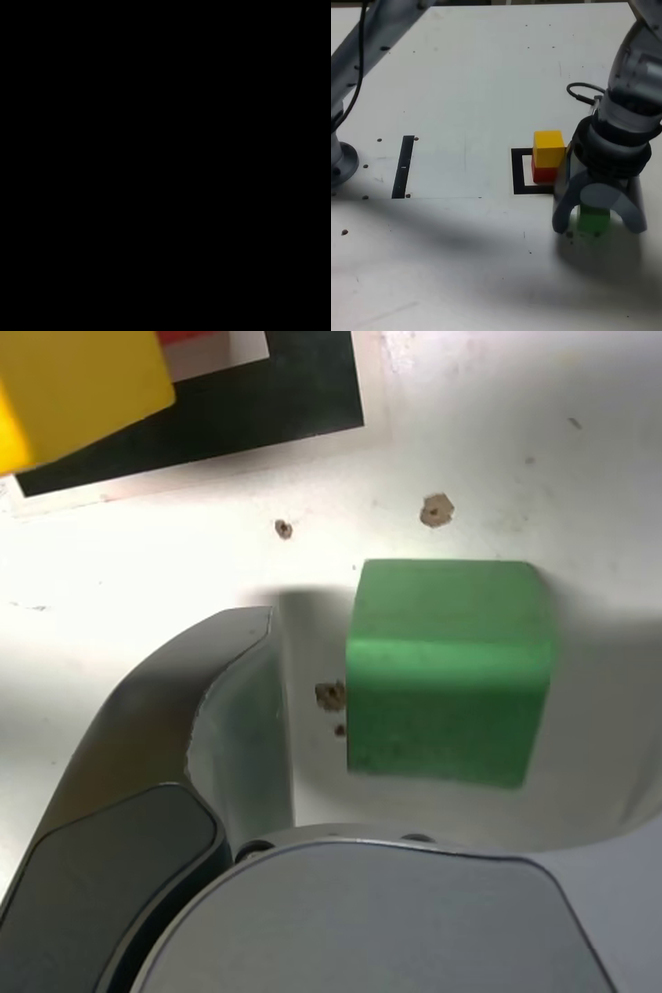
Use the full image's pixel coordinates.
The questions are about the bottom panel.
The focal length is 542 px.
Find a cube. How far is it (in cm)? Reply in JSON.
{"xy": [452, 671], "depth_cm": 10.7}
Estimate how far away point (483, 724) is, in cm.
11.2
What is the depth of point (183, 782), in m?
0.075
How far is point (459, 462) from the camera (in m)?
0.123
